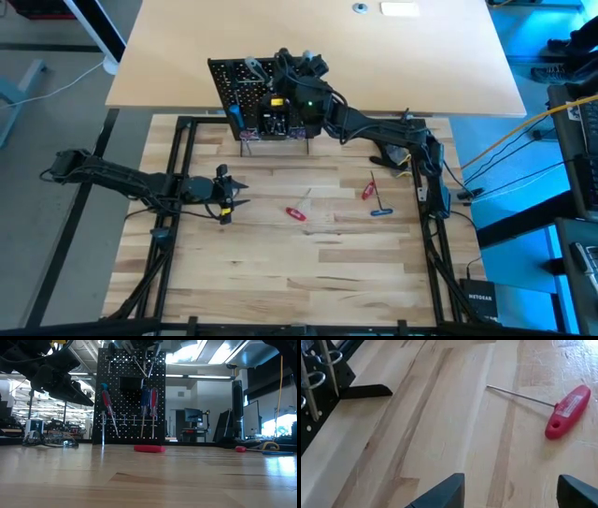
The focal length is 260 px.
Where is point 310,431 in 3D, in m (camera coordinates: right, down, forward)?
(-0.164, 0.010, 0.325)

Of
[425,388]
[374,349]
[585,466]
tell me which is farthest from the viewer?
[374,349]

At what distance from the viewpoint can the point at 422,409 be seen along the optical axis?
1.131 feet

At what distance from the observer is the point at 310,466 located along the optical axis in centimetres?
32.9

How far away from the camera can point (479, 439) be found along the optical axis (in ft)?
0.920

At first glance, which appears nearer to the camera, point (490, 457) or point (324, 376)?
point (490, 457)

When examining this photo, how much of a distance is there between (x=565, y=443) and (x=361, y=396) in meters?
0.296

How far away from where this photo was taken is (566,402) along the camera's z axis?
261mm

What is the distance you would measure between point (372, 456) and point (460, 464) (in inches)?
4.39

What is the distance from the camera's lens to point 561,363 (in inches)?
12.98

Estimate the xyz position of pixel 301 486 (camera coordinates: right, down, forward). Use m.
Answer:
(-0.169, 0.072, 0.309)

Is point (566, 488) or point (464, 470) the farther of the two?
point (464, 470)

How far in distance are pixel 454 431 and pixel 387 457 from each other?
0.270 feet

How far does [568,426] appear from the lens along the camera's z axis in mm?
247

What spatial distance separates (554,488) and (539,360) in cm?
19.8

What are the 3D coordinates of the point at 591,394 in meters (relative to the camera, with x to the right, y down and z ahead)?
(0.163, -0.035, 0.278)

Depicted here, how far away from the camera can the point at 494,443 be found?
0.271m

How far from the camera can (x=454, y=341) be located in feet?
1.463

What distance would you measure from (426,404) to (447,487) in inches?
10.47

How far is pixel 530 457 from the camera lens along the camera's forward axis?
24.5cm

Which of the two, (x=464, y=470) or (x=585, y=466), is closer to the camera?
(x=585, y=466)

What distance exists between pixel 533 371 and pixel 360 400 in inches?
9.96

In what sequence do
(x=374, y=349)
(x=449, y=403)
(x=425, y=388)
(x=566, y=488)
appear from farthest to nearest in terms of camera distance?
(x=374, y=349) > (x=425, y=388) > (x=449, y=403) > (x=566, y=488)
